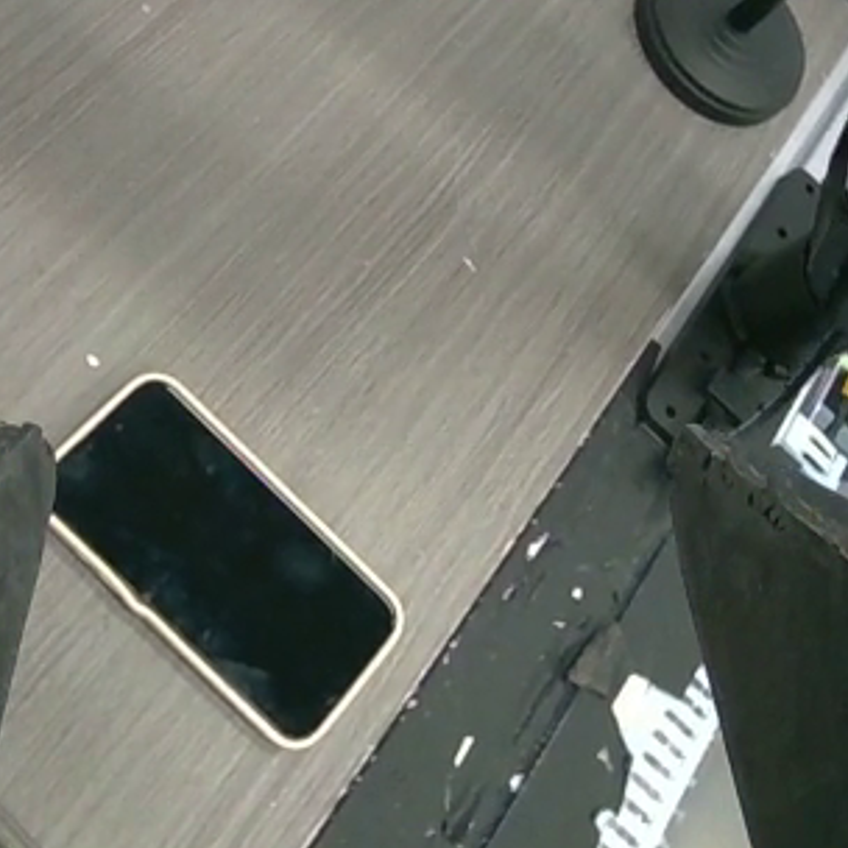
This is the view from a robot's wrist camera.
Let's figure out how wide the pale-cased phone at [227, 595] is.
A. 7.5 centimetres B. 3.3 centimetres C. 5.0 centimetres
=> A. 7.5 centimetres
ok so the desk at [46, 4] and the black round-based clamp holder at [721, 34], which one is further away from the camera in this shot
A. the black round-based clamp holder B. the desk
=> A. the black round-based clamp holder
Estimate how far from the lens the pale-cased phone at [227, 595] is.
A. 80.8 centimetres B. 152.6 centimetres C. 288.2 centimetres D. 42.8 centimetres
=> D. 42.8 centimetres
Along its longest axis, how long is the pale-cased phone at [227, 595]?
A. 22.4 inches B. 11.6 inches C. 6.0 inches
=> C. 6.0 inches
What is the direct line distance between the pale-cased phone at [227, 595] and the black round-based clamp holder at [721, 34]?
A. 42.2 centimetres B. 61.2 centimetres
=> A. 42.2 centimetres
